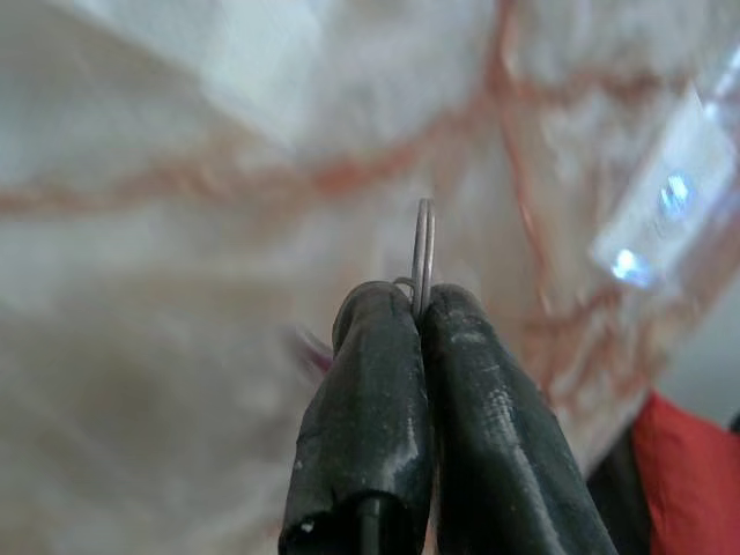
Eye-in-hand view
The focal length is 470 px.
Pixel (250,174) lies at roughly 17 cm from the camera.
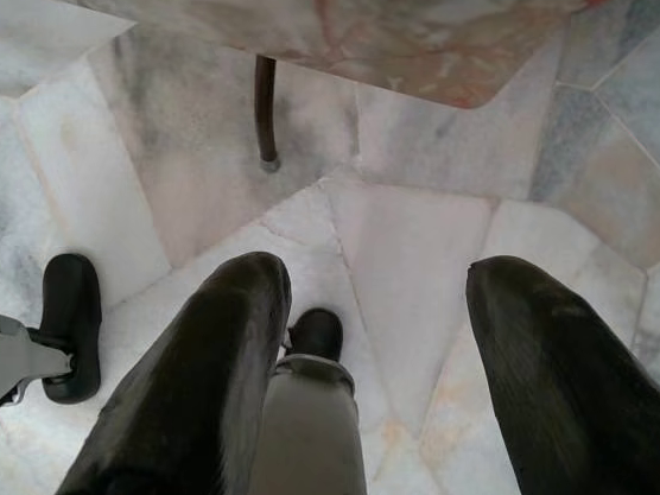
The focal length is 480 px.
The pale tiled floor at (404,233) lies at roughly 65 cm from the camera.
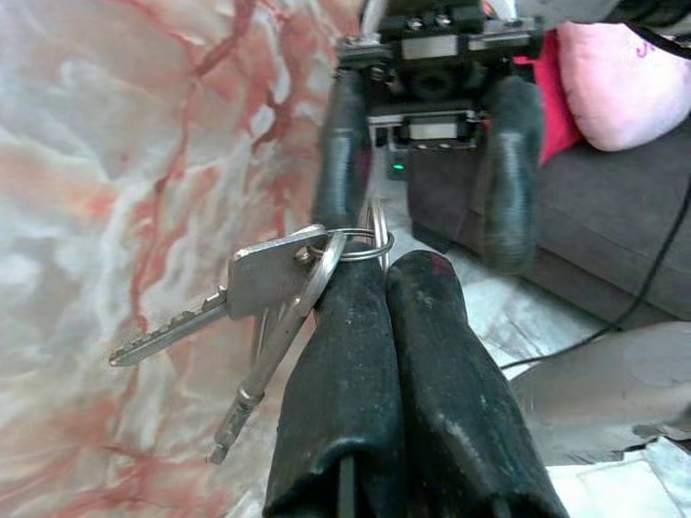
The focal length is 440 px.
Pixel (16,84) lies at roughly 21 cm from the camera.
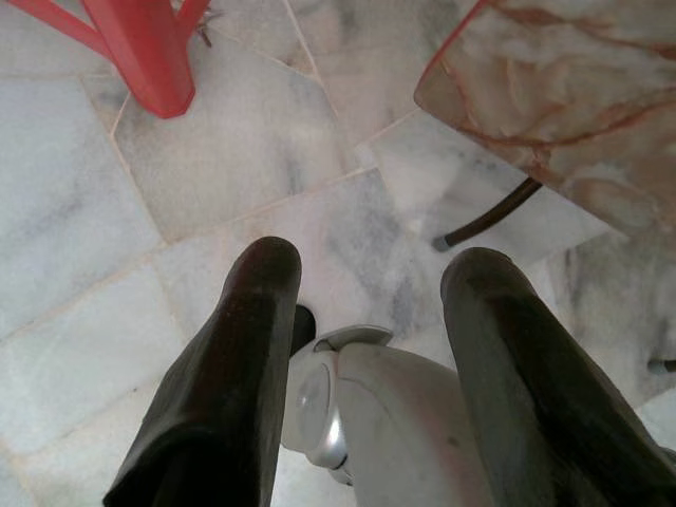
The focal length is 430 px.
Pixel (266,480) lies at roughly 6 cm from the camera.
